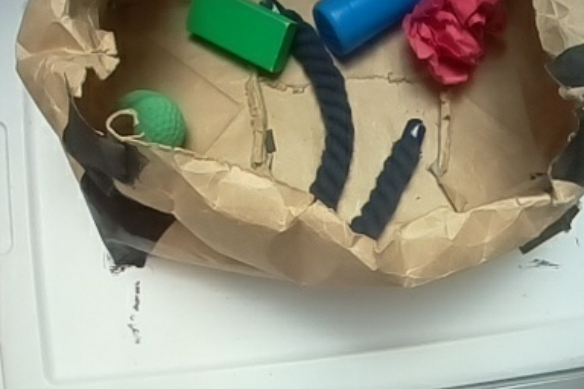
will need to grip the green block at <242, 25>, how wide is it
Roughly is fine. 3 cm
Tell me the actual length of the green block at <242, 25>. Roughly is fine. 7 cm
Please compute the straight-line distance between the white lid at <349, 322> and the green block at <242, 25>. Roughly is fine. 19 cm
